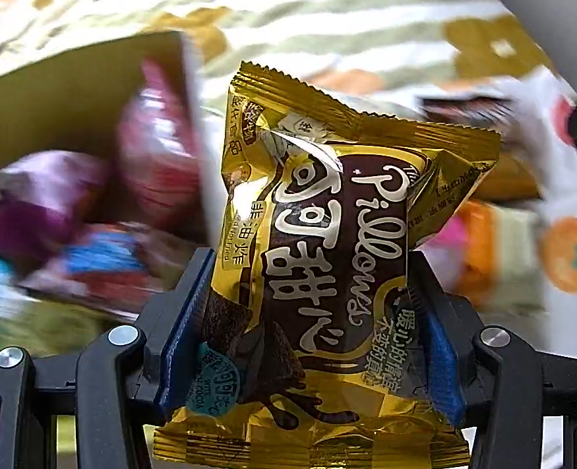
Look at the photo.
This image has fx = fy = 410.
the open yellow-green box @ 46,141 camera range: 14.2 inches
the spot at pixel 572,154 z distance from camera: 15.2 inches
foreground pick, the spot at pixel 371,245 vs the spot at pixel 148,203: The spot at pixel 371,245
